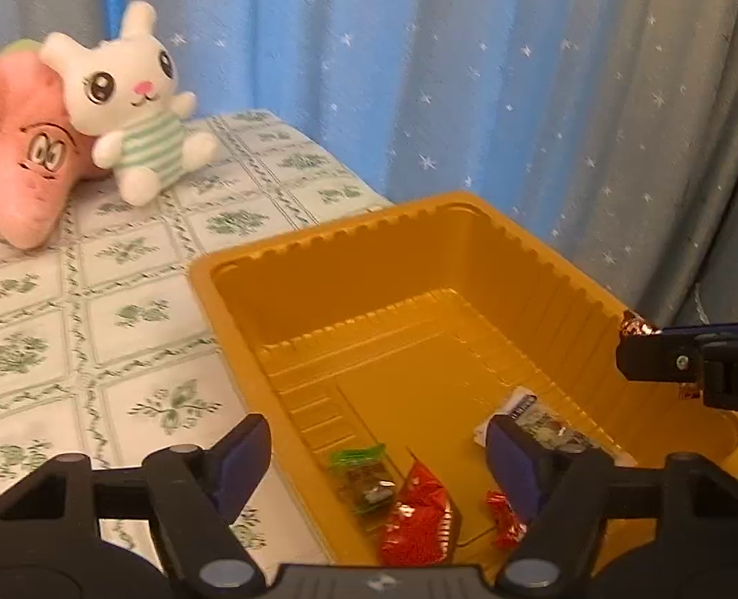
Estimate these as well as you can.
1. How far is the spot at <640, 30> away from the red packet located at <419, 520>?
A. 37.4 inches
B. 23.1 inches
C. 14.3 inches
A.
2. If you stretched a string from the spot at <164, 363> straight to the spot at <570, 341>, how long would it be?
A. 52.3 inches
B. 30.1 inches
C. 17.3 inches
D. 10.0 inches
D.
3. What's the spatial distance between the spot at <3, 588> and the spot at <542, 15>?
A. 35.9 inches
B. 17.3 inches
C. 74.8 inches
D. 8.3 inches
A.
4. Q: distance between the spot at <734, 60> and the spot at <220, 134>?
A. 54.0 inches
B. 37.9 inches
B.
5. I want to know how far the spot at <640, 30> is from the camera.
A. 30.5 inches
B. 54.8 inches
A.
